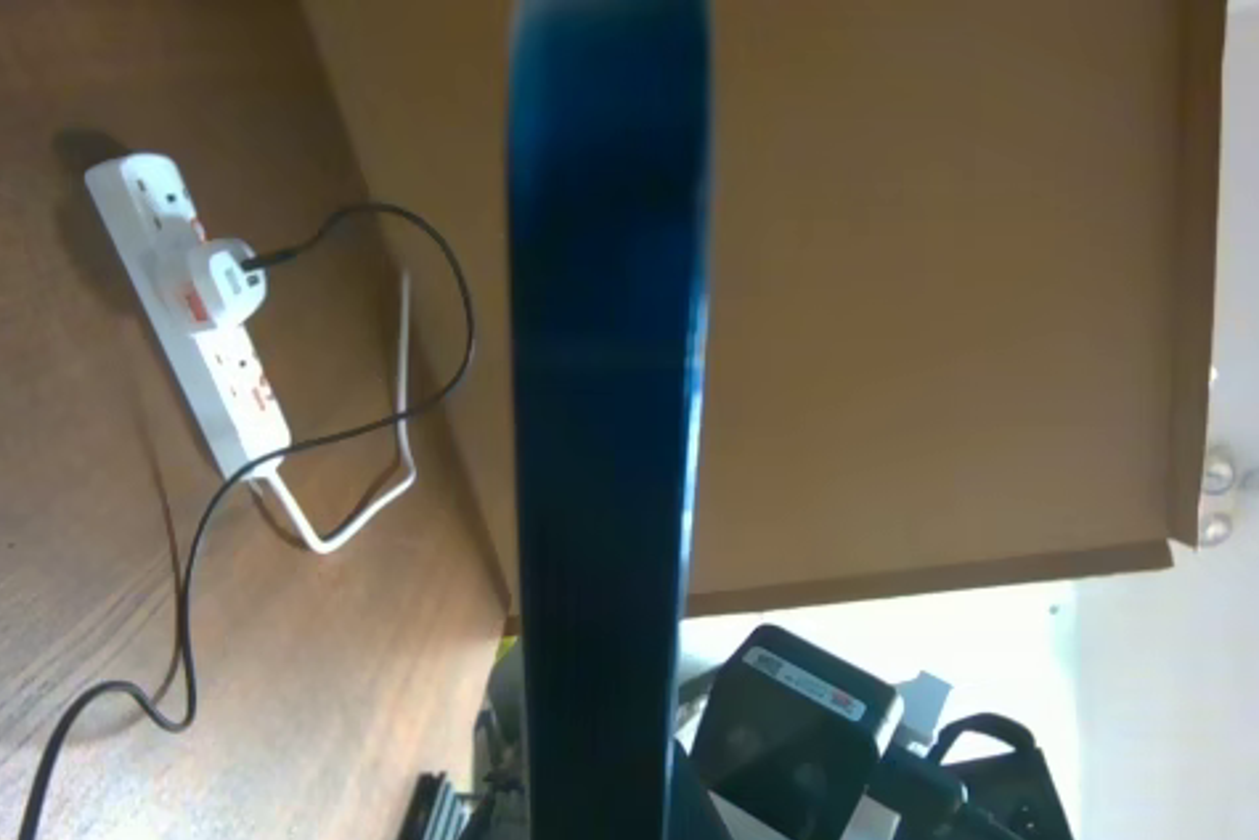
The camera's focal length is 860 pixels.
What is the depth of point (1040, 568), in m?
0.98
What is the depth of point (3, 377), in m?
0.41
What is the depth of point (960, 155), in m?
0.80
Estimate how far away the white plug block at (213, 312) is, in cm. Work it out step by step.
True size: about 19.6 cm
Edges: (140, 155), (276, 448)
Size in pixels = sqrt((276 - 140)^2 + (448 - 155)^2) = 323 px
Depth = focal length * true size / size in pixels = 860 * 19.6 / 323 = 52.2 cm
